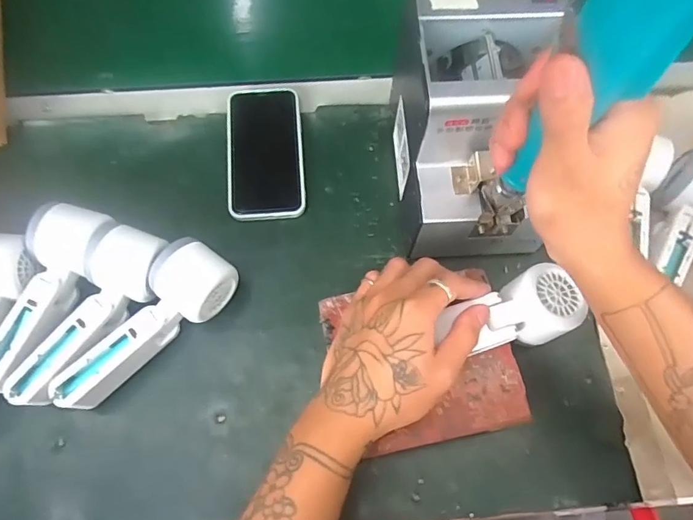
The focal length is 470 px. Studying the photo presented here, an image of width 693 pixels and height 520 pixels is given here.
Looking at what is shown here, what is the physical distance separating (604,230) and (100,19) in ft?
2.222

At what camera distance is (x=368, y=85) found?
0.536 m

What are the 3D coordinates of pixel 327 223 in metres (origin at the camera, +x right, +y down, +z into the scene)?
(-0.019, -0.035, 0.464)

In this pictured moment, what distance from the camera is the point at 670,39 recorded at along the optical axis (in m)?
0.208

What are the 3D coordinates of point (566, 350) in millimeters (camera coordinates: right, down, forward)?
(196, 81, 419)

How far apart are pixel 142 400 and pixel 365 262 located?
0.234m

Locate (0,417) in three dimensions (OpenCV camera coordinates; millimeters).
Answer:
(-289, 132, 388)

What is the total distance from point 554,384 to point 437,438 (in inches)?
4.99

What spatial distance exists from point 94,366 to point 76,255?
0.339ft

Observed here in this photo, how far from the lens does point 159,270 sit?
0.394 m

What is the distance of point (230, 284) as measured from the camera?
16.23 inches

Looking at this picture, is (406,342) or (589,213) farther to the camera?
(406,342)

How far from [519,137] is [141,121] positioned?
39.1cm

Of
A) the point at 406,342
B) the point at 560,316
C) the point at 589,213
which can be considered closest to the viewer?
the point at 589,213

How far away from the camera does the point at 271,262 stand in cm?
44.8

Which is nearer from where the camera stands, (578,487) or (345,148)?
(578,487)

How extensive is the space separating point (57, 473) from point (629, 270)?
45.0 cm

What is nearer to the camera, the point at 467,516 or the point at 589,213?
the point at 589,213

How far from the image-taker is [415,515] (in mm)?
365

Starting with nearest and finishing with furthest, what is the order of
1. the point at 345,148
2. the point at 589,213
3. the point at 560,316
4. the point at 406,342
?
the point at 589,213 < the point at 406,342 < the point at 560,316 < the point at 345,148

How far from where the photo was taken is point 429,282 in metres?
0.342

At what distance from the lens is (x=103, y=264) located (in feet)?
1.302

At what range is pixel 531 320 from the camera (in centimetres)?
37.2
